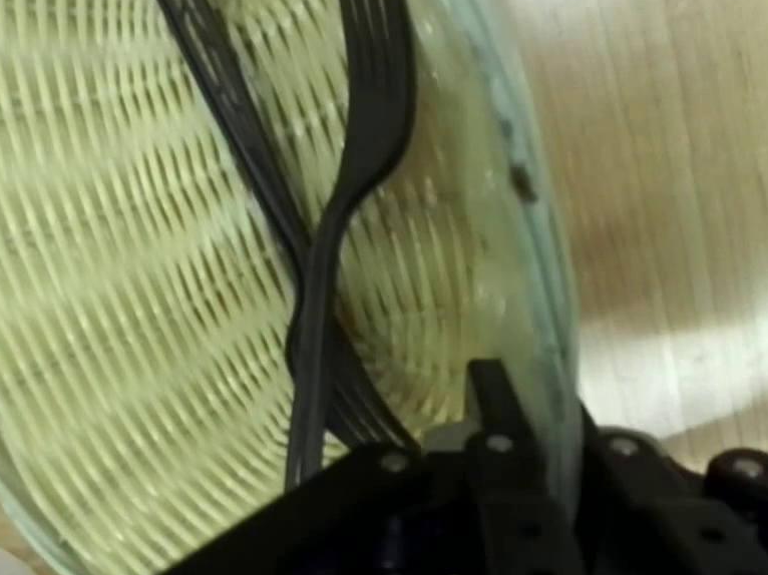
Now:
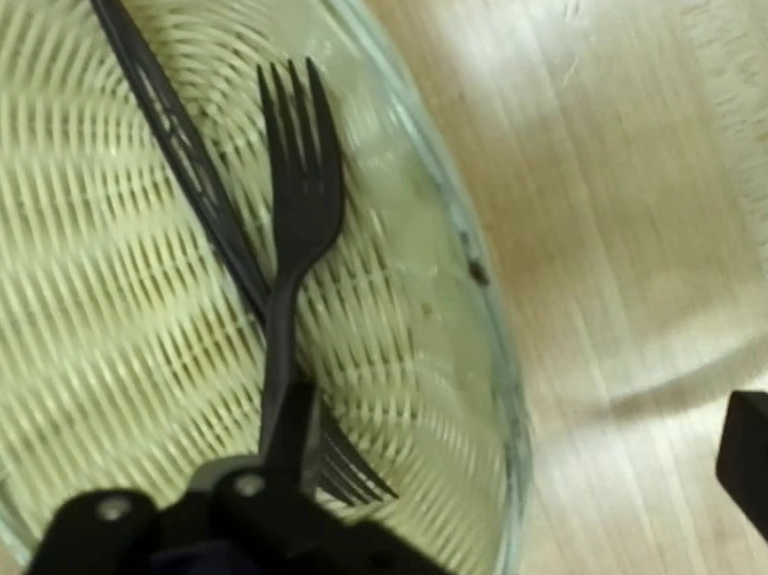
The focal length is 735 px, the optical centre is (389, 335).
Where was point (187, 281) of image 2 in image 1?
[209, 201]
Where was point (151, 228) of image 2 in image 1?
[169, 137]
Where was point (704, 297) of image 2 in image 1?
out of view
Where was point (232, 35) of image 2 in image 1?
out of view
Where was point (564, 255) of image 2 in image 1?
[650, 212]
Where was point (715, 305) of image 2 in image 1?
out of view
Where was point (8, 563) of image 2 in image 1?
out of view
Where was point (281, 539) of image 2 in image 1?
on the gripper
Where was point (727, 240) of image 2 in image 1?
out of view
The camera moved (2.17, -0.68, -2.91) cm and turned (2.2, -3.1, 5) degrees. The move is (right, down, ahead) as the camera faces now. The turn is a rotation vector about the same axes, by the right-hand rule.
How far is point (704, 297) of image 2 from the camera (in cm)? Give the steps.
Match in image 1: out of view, so can't triangulate
Depth: about 20.1 cm
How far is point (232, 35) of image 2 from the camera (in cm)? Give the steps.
Match in image 1: out of view, so can't triangulate
Depth: about 21.2 cm
